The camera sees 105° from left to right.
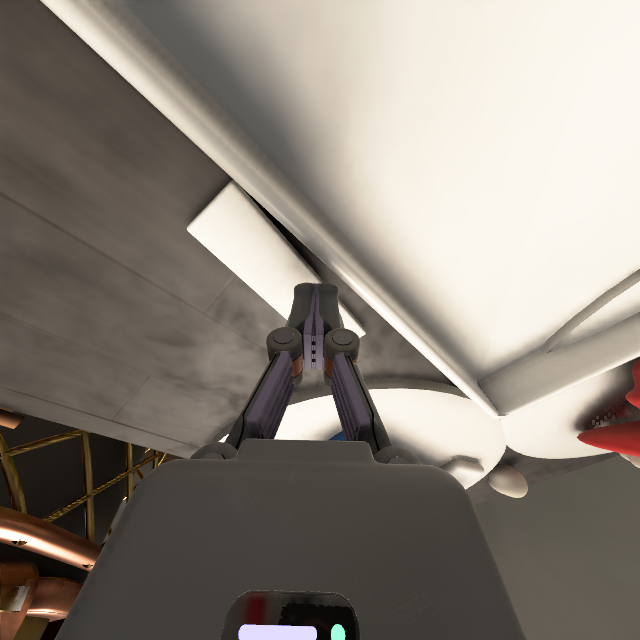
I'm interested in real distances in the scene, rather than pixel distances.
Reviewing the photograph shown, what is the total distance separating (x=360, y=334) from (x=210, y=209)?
0.135 m

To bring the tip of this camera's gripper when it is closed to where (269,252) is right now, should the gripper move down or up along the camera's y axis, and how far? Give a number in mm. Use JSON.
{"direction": "up", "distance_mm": 39}

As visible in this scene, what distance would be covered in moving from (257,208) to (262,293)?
54 mm

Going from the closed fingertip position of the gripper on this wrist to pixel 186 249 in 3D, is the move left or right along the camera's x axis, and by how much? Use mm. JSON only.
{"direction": "left", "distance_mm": 82}

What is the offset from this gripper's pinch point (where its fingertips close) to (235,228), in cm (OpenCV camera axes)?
(-4.7, -5.0, 0.6)

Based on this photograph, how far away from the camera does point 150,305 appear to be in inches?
6.92

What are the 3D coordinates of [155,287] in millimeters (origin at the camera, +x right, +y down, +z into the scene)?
(-113, -22, 168)

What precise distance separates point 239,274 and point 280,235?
3.7 centimetres

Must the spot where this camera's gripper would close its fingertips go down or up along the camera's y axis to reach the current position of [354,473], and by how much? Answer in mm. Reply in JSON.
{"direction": "down", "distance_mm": 35}

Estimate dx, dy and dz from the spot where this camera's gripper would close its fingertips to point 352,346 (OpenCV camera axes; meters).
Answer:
(0.015, 0.014, -0.039)

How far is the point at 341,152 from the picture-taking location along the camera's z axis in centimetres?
12.7

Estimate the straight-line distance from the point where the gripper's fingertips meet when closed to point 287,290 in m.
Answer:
0.042

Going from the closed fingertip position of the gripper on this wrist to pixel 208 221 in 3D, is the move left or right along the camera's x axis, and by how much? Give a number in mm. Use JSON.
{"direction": "left", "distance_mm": 61}

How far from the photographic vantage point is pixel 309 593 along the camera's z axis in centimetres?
3.7

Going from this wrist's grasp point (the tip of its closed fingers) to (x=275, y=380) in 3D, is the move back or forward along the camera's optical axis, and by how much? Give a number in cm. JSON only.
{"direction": "back", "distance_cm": 5.1}

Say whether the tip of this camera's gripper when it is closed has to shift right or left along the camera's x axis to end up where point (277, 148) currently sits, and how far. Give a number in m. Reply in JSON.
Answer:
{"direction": "left", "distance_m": 0.019}

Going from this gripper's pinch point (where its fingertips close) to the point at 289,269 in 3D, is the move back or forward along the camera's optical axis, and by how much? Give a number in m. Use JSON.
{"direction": "forward", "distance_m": 0.024}

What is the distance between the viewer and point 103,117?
115mm

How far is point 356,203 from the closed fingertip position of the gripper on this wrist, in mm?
69

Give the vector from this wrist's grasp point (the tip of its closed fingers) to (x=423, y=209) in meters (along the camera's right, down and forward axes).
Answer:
(0.065, -0.063, 0.011)
